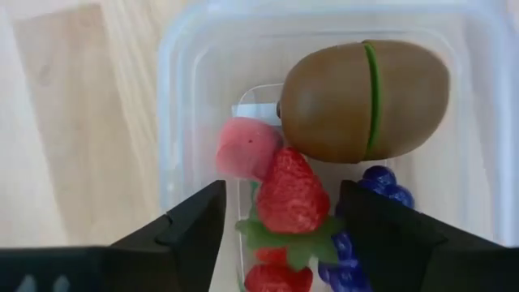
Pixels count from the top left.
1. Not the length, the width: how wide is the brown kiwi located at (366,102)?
Probably around 0.065 m.
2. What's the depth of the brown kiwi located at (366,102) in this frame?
The depth is 0.096 m.
